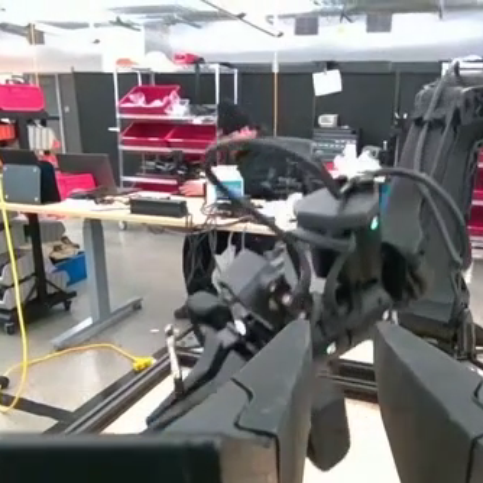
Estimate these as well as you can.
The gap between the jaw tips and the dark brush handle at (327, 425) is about 8 in.
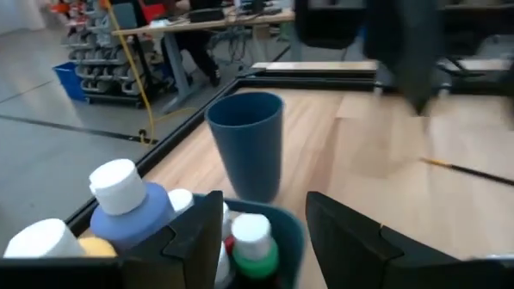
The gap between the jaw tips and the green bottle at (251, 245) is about 4 in.
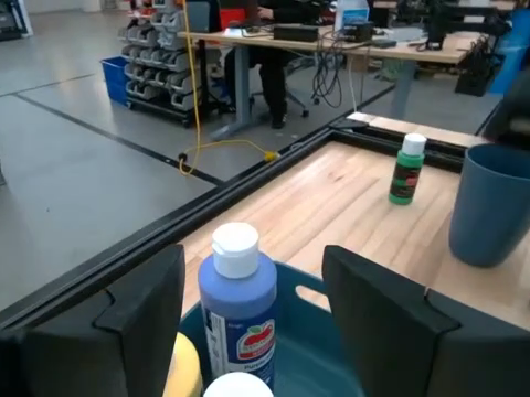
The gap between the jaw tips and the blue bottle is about 4 in.
